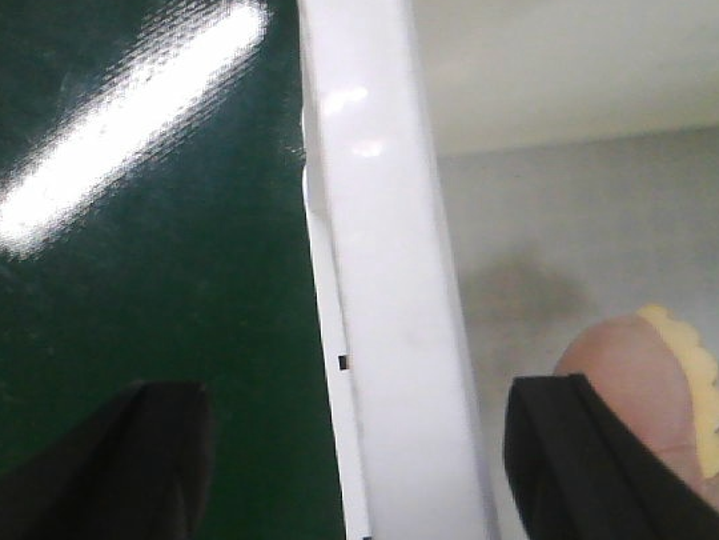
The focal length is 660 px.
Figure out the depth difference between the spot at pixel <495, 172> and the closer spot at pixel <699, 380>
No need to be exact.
108 millimetres

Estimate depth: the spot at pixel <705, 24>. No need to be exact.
207 millimetres

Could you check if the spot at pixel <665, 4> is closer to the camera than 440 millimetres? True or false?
True

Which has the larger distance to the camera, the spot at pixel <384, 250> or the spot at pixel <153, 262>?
The spot at pixel <153, 262>

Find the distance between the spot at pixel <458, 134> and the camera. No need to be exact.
282 millimetres

